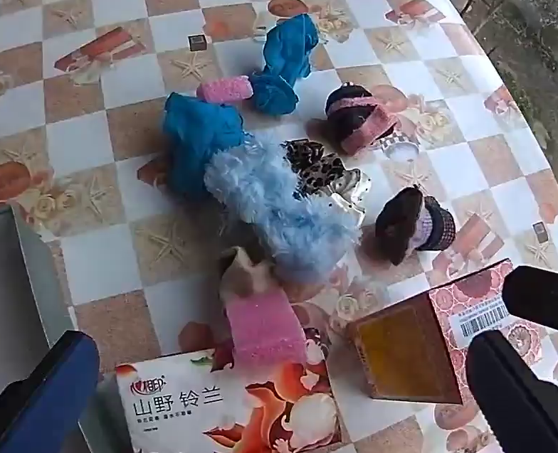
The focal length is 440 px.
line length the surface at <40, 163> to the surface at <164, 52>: 0.184 metres
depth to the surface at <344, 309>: 0.397 metres
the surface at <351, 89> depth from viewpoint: 0.419 metres
